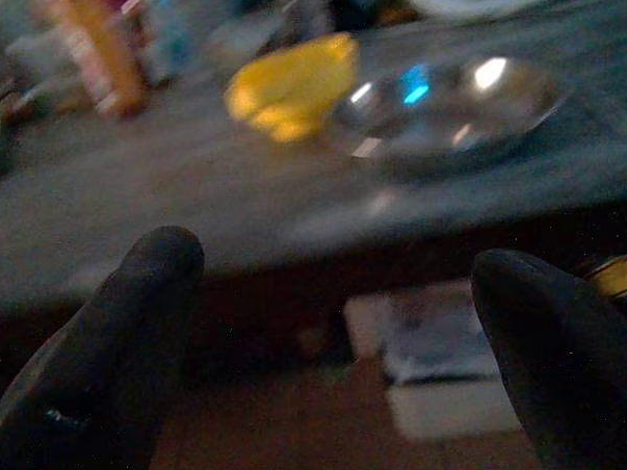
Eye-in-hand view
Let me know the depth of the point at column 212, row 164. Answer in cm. Its depth is about 34.5 centimeters.
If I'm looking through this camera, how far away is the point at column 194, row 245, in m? I'd say 0.094 meters.
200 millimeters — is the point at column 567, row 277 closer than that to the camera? yes
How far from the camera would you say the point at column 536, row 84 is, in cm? Maybe 30.5 centimeters.
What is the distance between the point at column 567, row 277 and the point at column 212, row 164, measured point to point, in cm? About 30.4 centimeters.
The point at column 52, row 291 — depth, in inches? The camera is 10.0 inches from the point at column 52, row 291.
